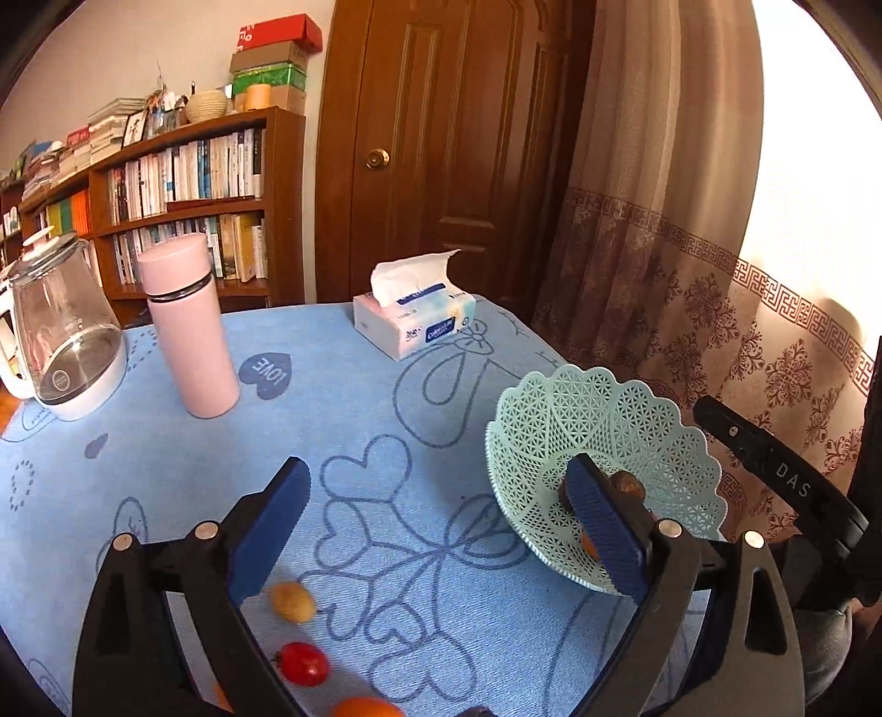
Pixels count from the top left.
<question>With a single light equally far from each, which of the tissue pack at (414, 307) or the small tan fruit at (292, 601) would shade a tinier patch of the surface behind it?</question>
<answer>the small tan fruit</answer>
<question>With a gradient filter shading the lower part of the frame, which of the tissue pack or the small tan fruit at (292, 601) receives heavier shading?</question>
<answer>the small tan fruit</answer>
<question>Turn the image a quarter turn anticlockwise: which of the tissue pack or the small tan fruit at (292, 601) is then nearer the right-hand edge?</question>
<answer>the small tan fruit</answer>
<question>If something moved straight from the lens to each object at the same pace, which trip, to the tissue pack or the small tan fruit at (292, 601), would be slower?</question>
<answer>the tissue pack</answer>
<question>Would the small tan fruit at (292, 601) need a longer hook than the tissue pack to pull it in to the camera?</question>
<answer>no</answer>
